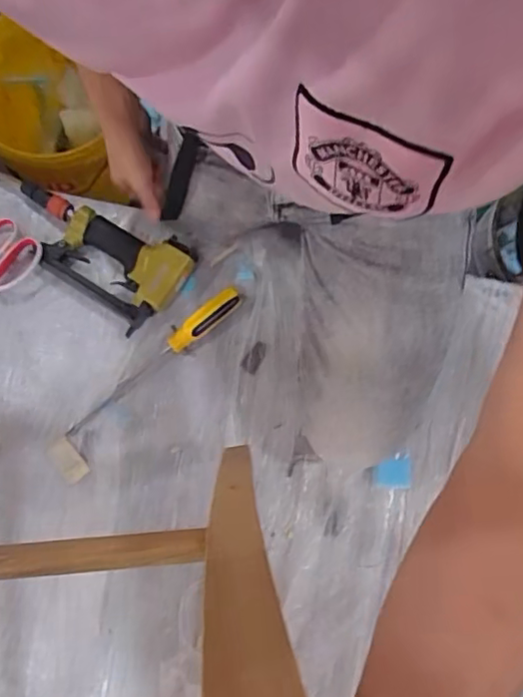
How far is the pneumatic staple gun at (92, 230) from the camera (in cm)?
80.8
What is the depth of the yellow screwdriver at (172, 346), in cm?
78.6
